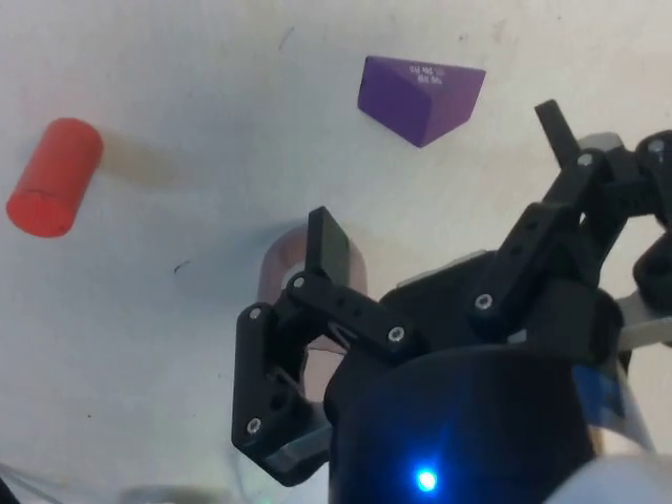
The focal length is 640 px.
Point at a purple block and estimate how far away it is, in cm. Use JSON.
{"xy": [421, 100], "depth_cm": 28.8}
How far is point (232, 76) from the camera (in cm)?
30.9
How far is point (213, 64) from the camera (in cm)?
30.5
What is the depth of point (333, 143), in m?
0.338
